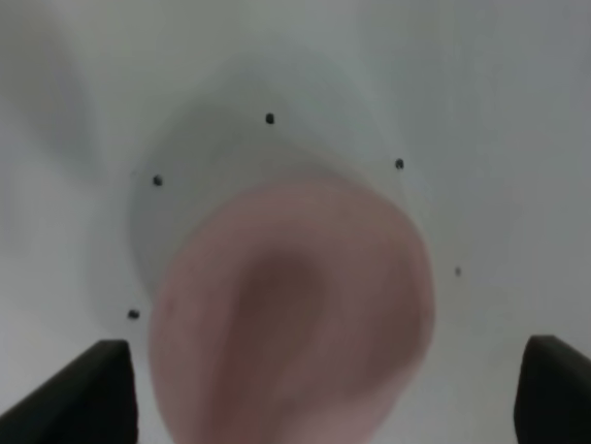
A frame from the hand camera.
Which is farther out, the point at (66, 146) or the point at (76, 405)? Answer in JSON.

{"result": "point at (66, 146)"}

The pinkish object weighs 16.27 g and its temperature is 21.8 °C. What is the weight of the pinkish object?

The pinkish object weighs 16.27 g.

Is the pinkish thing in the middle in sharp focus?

No, it looks quite blurry.

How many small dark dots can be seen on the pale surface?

Five dots

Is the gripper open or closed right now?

The gripper is open, with its two dark fingertips spread apart.

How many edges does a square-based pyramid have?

Eight edges

